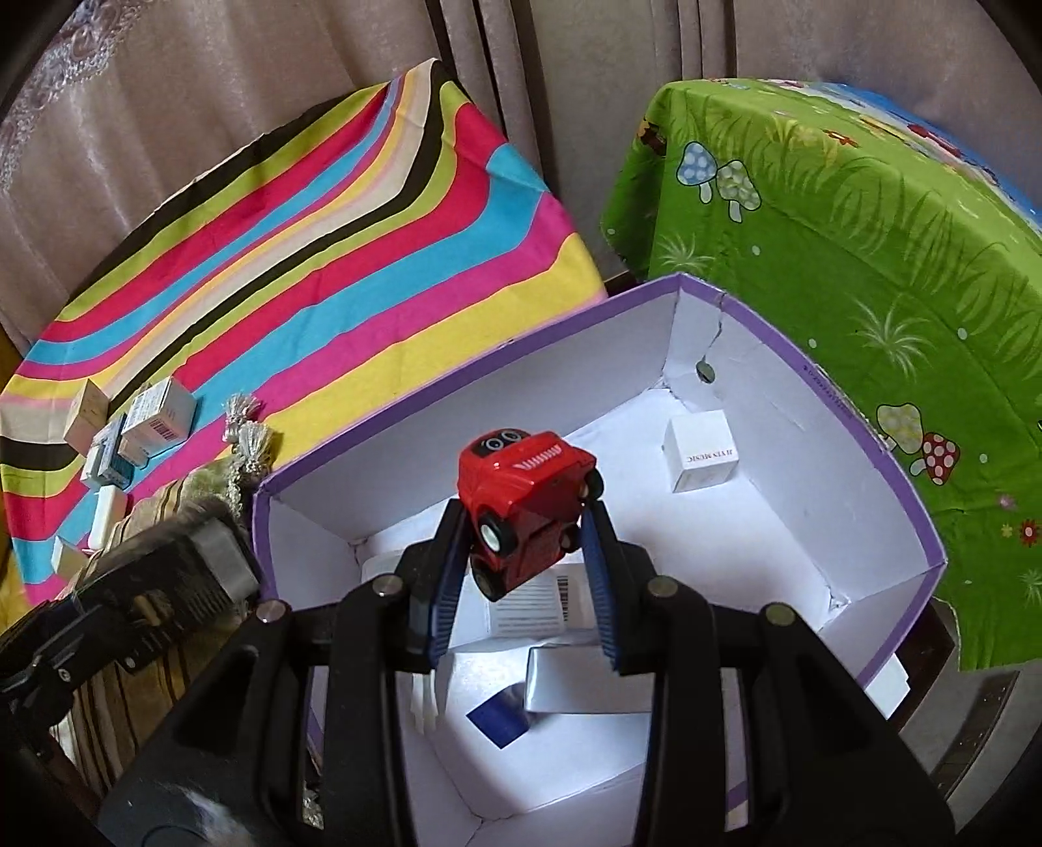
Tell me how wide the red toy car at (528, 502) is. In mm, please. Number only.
37
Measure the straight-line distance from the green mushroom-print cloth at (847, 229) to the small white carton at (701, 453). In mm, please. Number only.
233
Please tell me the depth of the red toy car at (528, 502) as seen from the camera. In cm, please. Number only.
9.8
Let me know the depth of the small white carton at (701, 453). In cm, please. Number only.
23.8
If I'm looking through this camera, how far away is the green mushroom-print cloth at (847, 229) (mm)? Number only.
226
